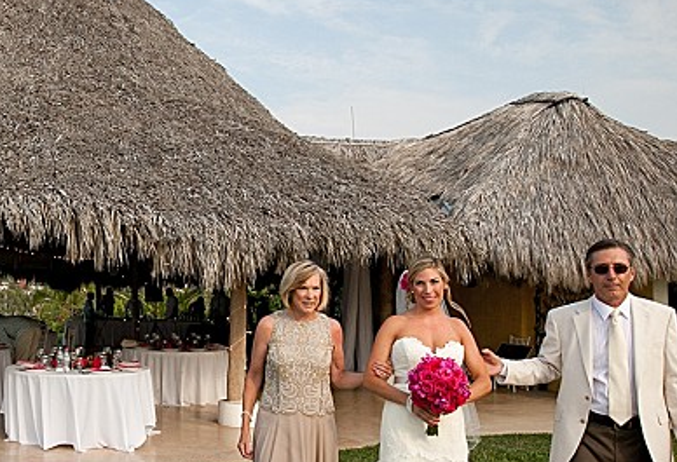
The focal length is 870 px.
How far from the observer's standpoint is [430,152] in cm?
1464

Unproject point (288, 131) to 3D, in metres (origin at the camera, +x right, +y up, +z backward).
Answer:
(-0.65, 1.26, -11.18)

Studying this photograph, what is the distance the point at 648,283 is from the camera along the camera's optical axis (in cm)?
1209

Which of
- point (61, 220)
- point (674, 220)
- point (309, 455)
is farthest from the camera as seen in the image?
point (674, 220)

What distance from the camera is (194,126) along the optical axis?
9.75 metres

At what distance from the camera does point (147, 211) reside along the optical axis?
8083 millimetres

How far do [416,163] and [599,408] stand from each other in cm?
1082

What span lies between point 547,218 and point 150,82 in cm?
524

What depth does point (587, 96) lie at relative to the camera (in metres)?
14.0

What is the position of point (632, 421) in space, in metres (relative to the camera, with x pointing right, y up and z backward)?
(1.13, -0.76, -3.72)

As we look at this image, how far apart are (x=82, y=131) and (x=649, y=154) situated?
8053mm

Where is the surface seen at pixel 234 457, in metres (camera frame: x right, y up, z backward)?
(-0.90, -1.97, -7.50)

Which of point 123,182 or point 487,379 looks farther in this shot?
point 123,182

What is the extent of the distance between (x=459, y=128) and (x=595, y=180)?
133 inches

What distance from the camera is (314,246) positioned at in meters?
8.99

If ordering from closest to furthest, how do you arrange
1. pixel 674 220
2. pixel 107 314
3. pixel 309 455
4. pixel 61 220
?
1. pixel 309 455
2. pixel 61 220
3. pixel 674 220
4. pixel 107 314

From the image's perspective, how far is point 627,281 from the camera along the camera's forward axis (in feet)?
12.3

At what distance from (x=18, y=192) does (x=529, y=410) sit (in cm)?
686

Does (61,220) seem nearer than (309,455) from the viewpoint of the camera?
No

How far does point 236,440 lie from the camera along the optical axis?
8.41 metres

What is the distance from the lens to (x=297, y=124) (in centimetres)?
1635

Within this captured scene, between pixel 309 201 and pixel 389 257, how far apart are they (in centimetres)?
137
